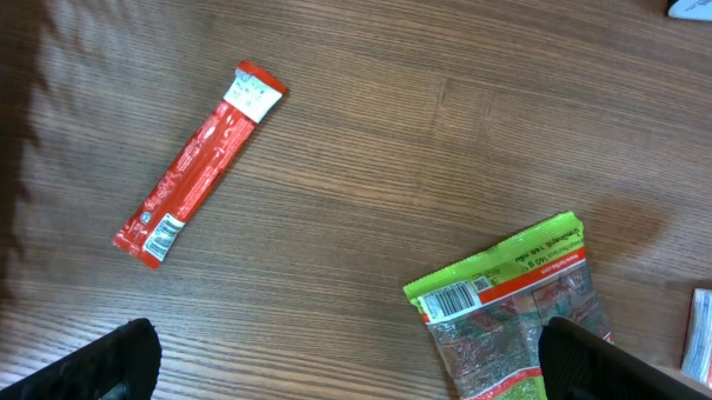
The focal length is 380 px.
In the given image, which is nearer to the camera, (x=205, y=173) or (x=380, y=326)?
(x=205, y=173)

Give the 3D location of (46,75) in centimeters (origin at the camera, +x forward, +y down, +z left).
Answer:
(24.1, -8.0, 19.9)

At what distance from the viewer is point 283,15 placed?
0.255 m

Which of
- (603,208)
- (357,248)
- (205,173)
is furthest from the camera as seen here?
(603,208)

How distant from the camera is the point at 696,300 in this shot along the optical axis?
31.3cm

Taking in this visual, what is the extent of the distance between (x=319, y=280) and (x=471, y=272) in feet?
0.364

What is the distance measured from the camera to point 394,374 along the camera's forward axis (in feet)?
0.950

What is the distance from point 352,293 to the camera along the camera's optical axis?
27.9cm

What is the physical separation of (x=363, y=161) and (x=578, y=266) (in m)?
0.181

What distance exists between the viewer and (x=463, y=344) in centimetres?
27.3

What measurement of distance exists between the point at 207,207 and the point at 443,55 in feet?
0.641

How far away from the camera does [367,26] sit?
0.861 ft

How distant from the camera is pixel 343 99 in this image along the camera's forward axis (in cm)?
26.5

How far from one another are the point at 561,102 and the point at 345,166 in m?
0.168

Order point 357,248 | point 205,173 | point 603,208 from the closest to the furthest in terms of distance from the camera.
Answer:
1. point 205,173
2. point 357,248
3. point 603,208

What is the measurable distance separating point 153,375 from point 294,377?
208 millimetres

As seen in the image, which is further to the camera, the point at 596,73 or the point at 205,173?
the point at 596,73

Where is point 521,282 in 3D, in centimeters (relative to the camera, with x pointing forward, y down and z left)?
(27.6, 6.0, -12.0)

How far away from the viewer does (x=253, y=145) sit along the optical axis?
261mm

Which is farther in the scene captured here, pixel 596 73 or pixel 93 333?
pixel 596 73

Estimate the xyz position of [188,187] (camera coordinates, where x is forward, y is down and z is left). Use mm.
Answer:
(249, -8, 110)

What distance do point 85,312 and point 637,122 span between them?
0.427m

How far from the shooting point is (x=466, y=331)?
27.0 cm
